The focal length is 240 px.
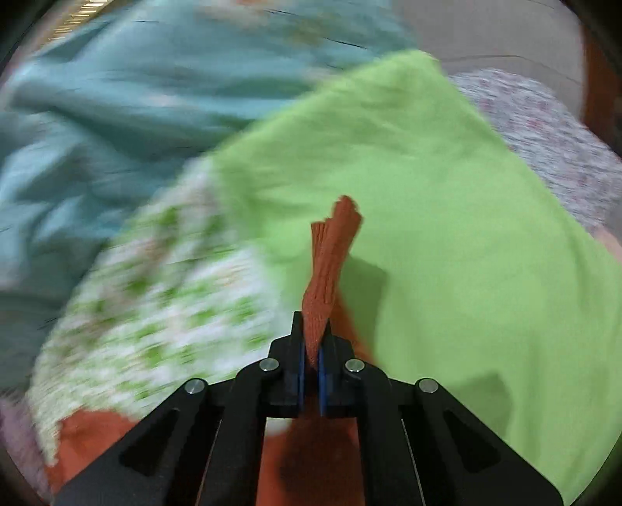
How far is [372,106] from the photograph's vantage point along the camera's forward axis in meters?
0.227

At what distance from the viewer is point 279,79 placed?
9.44 inches

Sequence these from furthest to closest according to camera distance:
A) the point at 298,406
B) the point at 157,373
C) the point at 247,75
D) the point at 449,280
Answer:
the point at 247,75, the point at 157,373, the point at 449,280, the point at 298,406

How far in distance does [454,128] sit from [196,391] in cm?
33.0

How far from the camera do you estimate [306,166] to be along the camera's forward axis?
23.5cm

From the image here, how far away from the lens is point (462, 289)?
6.44 inches

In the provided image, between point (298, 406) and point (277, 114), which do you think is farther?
point (277, 114)

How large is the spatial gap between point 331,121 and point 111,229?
291 mm

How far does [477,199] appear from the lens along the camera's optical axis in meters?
0.188

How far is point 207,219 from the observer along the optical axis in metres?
0.235

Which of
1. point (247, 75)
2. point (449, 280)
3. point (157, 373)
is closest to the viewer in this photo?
point (449, 280)

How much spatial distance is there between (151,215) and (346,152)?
0.226m

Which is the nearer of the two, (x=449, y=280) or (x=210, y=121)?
(x=449, y=280)

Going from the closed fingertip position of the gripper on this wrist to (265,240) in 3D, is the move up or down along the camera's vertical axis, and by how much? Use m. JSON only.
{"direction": "up", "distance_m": 0.054}

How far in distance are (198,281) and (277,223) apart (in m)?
0.101

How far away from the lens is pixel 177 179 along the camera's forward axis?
240 mm

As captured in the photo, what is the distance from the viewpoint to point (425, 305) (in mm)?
170

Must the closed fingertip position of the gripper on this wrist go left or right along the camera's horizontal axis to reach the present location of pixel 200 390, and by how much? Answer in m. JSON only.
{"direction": "left", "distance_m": 0.036}

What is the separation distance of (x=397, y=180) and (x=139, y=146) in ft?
0.946

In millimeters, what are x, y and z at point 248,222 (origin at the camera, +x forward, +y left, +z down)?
(237, 61, -37)

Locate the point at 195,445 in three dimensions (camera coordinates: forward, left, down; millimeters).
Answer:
(45, 31, 51)

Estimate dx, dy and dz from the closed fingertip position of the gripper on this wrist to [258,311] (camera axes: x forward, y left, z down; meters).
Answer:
(0.071, 0.044, 0.008)

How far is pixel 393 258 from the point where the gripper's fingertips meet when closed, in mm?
102

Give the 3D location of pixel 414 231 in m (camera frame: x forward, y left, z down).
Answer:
(0.196, -0.093, -0.024)

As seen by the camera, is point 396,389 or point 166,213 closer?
point 396,389

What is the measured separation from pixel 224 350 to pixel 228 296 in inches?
2.00

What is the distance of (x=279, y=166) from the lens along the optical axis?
23.4 cm
